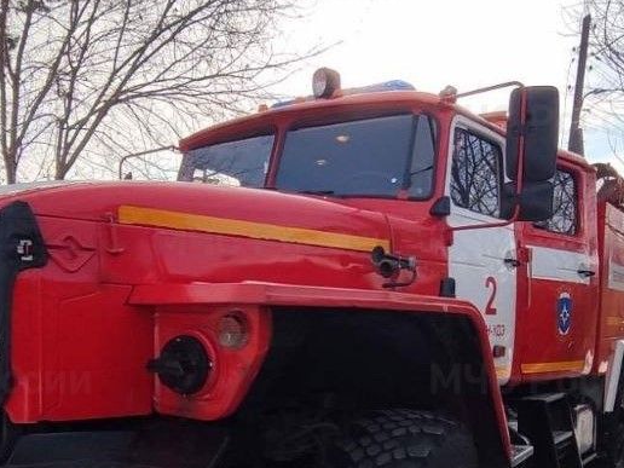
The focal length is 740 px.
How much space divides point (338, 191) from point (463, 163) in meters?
0.63

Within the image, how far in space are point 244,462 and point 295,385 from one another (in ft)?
1.21

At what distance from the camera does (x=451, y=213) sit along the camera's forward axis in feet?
11.0

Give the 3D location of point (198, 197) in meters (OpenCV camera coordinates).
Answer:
(-0.37, -0.11, 2.50)

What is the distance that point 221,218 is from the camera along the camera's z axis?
8.14 ft

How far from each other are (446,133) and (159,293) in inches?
67.6

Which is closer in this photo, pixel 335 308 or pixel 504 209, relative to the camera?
pixel 335 308

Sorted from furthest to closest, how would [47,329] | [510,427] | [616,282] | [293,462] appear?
1. [616,282]
2. [510,427]
3. [293,462]
4. [47,329]

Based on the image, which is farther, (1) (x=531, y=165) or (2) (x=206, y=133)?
(2) (x=206, y=133)

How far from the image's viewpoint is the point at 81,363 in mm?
2193

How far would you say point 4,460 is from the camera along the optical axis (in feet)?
7.00

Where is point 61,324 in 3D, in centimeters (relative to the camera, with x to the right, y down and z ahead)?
(-74, 27, 217)

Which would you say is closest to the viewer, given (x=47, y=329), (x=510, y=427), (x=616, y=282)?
(x=47, y=329)

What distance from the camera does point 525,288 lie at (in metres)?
3.91

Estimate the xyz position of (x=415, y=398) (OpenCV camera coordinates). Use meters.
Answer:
(0.42, 0.68, 2.97)

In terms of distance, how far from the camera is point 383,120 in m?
3.54

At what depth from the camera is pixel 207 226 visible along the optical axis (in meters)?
2.44

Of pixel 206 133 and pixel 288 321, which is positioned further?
pixel 206 133

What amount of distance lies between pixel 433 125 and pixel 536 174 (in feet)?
2.04

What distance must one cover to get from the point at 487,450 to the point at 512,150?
1255 mm

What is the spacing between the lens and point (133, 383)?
2310mm

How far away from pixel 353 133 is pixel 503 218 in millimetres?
800

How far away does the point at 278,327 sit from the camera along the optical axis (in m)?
2.29
